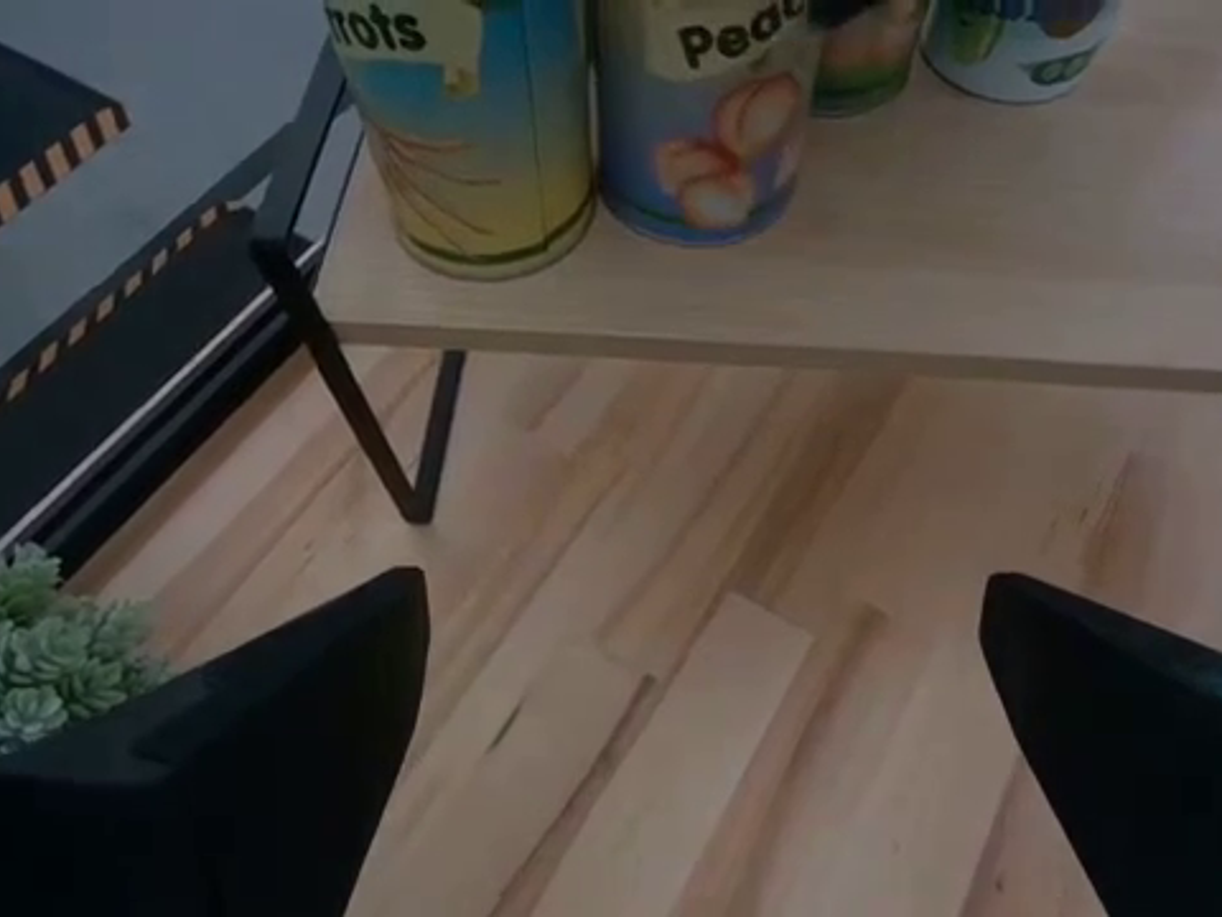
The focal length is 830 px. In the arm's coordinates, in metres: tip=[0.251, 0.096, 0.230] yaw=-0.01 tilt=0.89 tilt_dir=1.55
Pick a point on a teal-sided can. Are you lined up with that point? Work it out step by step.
Teal-sided can: at (1009, 49)
Where the gripper would land if it went straight down: (672, 841)
Error right in the image ≈ 0.117 m
Error up in the image ≈ 0.229 m
Image right, in the arm's axes = (cos(yaw), sin(yaw)) = (cos(-0.01), sin(-0.01)) = (1.000, -0.010)
Image up, in the arm's axes = (-sin(yaw), cos(yaw)) = (0.010, 1.000)
Move = error right × image right + error up × image up = 0.117 × (1.000, -0.010) + 0.229 × (0.010, 1.000) = (0.119, 0.228) m
Target = tip + move = (0.251, 0.096) + (0.119, 0.228) = (0.370, 0.324) m
Length of the move = √(0.119² + 0.228²) = 0.257 m
Lined up (within 0.02 m)? 0.257 ≥ 0.02, so no
